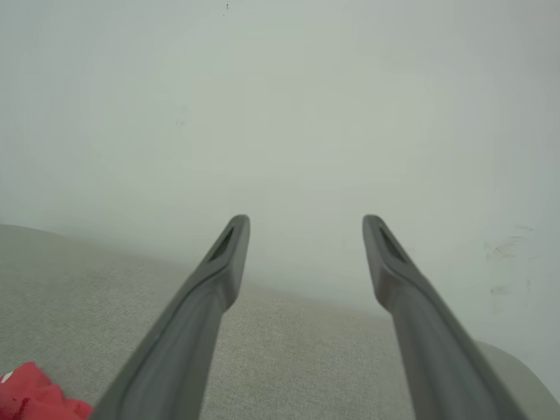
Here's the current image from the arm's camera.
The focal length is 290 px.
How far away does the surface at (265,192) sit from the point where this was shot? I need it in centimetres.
about 64.4 cm

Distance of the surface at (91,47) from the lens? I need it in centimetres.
about 66.7 cm

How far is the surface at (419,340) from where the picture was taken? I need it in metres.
about 0.064 m

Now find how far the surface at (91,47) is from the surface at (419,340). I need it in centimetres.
about 86.4 cm

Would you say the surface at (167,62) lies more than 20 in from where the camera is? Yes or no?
yes

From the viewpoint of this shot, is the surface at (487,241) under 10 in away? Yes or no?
no

